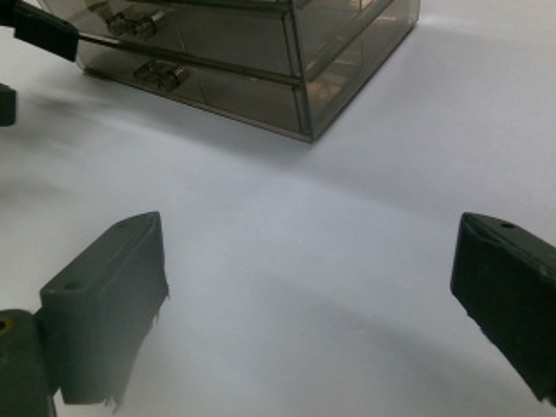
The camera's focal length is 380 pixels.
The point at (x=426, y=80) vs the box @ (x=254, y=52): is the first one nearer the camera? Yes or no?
no
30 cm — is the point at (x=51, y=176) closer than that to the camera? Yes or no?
yes
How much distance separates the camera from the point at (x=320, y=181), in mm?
178
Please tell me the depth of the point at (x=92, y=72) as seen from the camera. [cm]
29.6
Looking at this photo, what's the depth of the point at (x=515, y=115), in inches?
7.1
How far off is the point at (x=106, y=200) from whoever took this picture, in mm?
199
